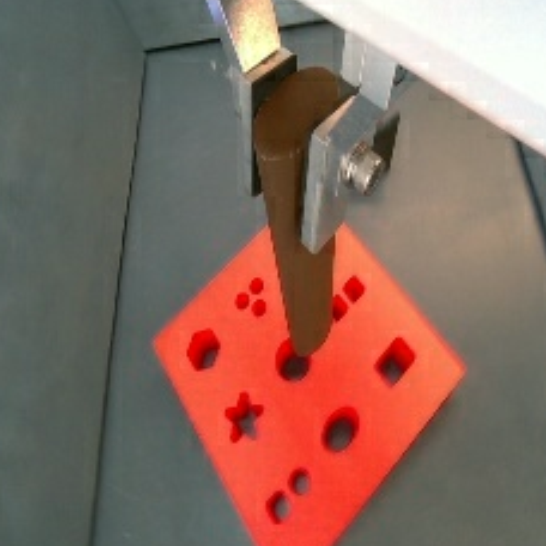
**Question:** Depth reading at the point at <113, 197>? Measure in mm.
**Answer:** 514 mm

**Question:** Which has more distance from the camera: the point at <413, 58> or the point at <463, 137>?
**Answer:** the point at <463, 137>

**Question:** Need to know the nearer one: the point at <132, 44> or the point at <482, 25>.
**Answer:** the point at <482, 25>

